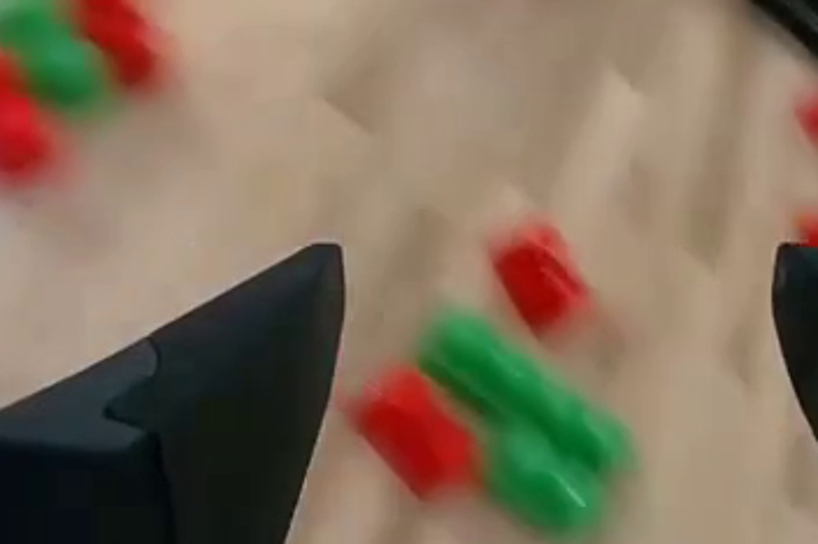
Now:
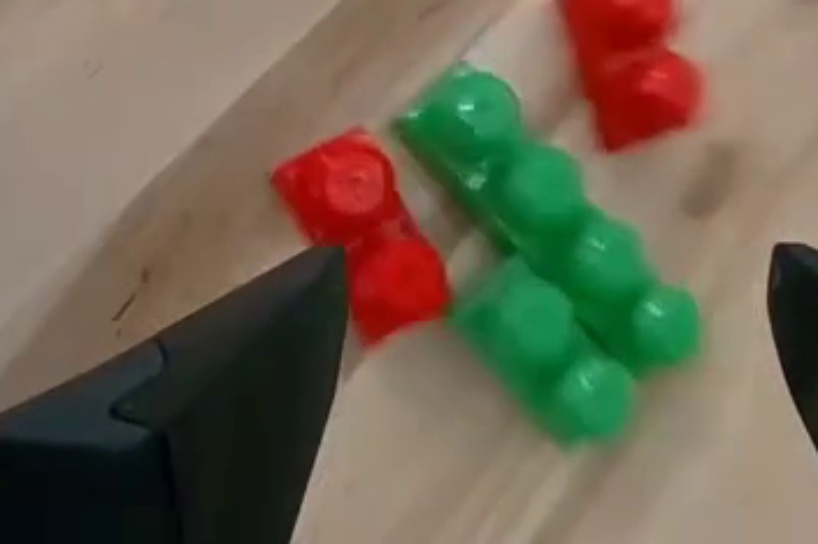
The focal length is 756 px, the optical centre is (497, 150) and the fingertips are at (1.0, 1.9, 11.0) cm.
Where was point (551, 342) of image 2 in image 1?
[543, 464]
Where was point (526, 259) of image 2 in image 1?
[512, 416]
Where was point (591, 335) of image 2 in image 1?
[563, 456]
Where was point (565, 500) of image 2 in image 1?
out of view
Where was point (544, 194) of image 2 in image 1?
[516, 370]
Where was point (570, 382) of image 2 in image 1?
[558, 489]
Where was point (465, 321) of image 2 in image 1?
[484, 469]
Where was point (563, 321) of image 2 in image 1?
[546, 449]
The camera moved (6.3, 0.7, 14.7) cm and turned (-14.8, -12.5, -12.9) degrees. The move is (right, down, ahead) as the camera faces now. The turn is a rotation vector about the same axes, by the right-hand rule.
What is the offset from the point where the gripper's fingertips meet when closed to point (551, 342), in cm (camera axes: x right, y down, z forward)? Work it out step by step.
Same point in image 1: (543, 464)
Lens distortion: small
With the camera's turn undone = (543, 464) rotated by (14.8, 12.5, 12.9) degrees = (655, 279)
Disparity in x = 655 − 551 = 104 px
Pixels from centre = 655 − 497 = 158 px
Depth = (focal length × move right − pixels from centre × move ahead) ÷ disparity = (756 × 6.3 − 158 × 14.7) ÷ 104 = (4762.8 − 2322.6) ÷ 104 = 2440.2 ÷ 104 = 23.5 cm
Right of the camera = (x − centre x) × depth ÷ focal length = (551 − 497) × 23.5 ÷ 756 = 1.7 cm
Down from the camera = (y − centre y) × depth ÷ focal length = (342 − 150) × 23.5 ÷ 756 = 6.0 cm
From the fingertips = (right, down, depth) − fingertips = (1.7, 6.0, 23.5) − (1.0, 1.9, 11.0) = (0.7, 4.1, 12.5) cm
Between the fingers? no
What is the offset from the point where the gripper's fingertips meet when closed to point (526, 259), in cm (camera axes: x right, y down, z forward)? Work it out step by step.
Same point in image 1: (512, 416)
Lens distortion: small
With the camera's turn undone = (512, 416) rotated by (14.8, 12.5, 12.9) degrees = (637, 230)
Disparity in x = 637 − 526 = 111 px
Pixels from centre = 637 − 497 = 140 px
Depth = (focal length × move right − pixels from centre × move ahead) ÷ disparity = (756 × 6.3 − 140 × 14.7) ÷ 111 = (4762.8 − 2058) ÷ 111 = 2704.8 ÷ 111 = 24.4 cm
Right of the camera = (x − centre x) × depth ÷ focal length = (526 − 497) × 24.4 ÷ 756 = 0.9 cm
Down from the camera = (y − centre y) × depth ÷ focal length = (259 − 150) × 24.4 ÷ 756 = 3.5 cm
From the fingertips = (right, down, depth) − fingertips = (0.9, 3.5, 24.4) − (1.0, 1.9, 11.0) = (-0.1, 1.6, 13.4) cm
Between the fingers? no
